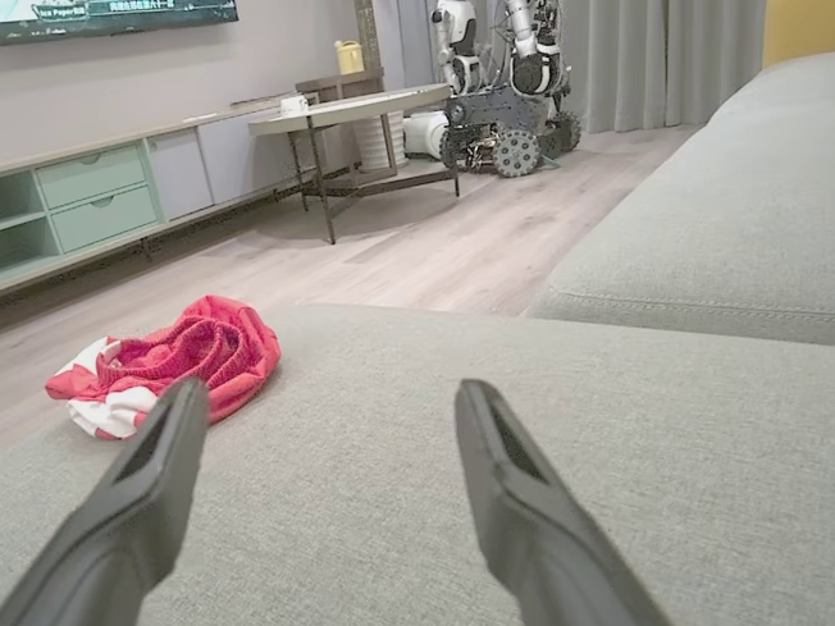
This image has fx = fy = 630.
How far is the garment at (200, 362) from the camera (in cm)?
46.2
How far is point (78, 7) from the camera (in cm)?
231.5
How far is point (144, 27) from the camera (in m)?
2.53
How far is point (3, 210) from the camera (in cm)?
211.1
